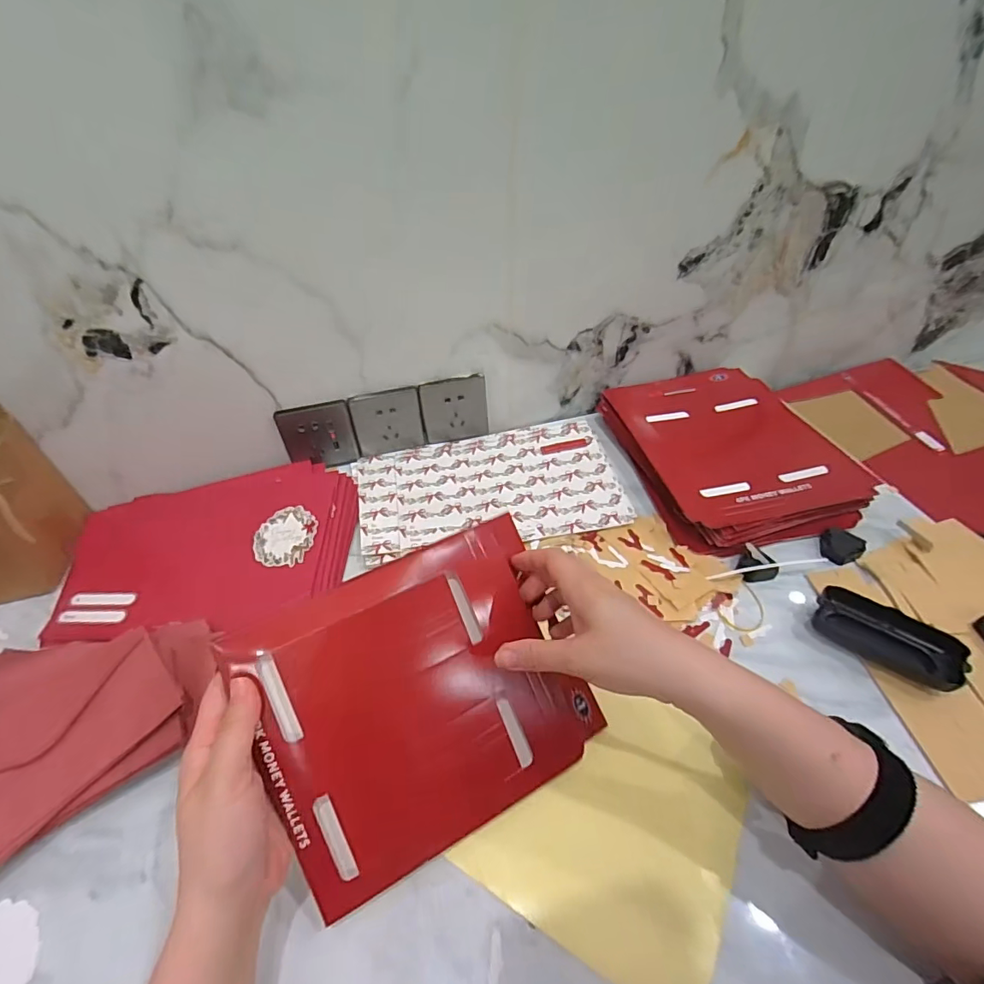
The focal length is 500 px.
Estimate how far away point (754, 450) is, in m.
0.597
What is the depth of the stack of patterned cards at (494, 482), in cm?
61.0
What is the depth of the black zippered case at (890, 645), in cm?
45.0
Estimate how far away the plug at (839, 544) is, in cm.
53.0
